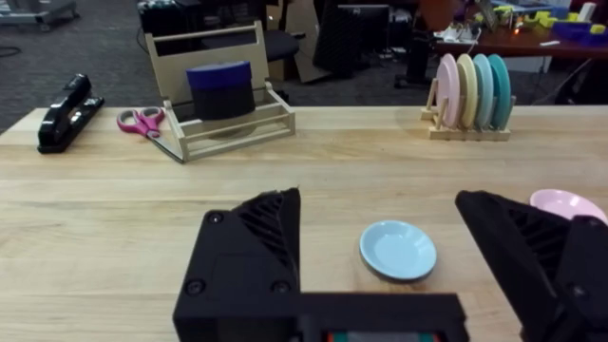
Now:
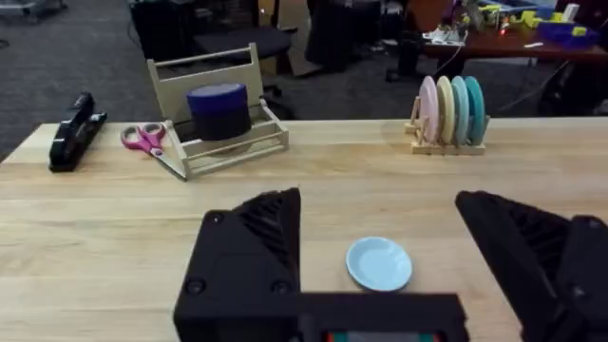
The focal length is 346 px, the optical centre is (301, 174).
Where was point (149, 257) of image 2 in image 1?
[138, 240]
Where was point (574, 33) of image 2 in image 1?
[592, 31]
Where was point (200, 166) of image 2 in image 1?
[200, 148]
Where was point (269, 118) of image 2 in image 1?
[274, 100]
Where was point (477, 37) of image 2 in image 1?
[490, 36]
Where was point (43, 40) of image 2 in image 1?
[54, 47]
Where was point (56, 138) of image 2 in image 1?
[46, 119]
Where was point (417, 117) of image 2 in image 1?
[434, 103]
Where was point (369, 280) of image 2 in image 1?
[386, 266]
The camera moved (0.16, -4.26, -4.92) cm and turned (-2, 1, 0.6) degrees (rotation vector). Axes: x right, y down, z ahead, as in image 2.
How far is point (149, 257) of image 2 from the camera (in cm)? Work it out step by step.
Match in image 1: (138, 240)
Lens distortion: small
Without the rotation = (138, 240) rotated by (2, -1, -0.6) degrees = (132, 230)
Parallax in y = 230 − 257 = -27 px
Pixels from centre = 230 − 174 = 56 px
Depth = (focal length × move down − pixels from centre × move ahead) ÷ parallax = (346 × (-4.26) − 56 × (-4.92)) ÷ (-27) = (-1473.96 − (-275.52)) ÷ (-27) = -1198.44 ÷ (-27) = 44.4 cm
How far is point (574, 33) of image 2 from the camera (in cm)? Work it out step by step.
Match in image 1: (592, 31)
Lens distortion: small
Without the rotation = (592, 31) rotated by (2, -1, -0.6) degrees = (585, 16)
Parallax in y = 16 − 33 = -17 px
Pixels from centre = 16 − 174 = -158 px
Depth = (focal length × move down − pixels from centre × move ahead) ÷ parallax = (346 × (-4.26) − (-158) × (-4.92)) ÷ (-17) = (-1473.96 − 777.36) ÷ (-17) = -2251.32 ÷ (-17) = 132.4 cm
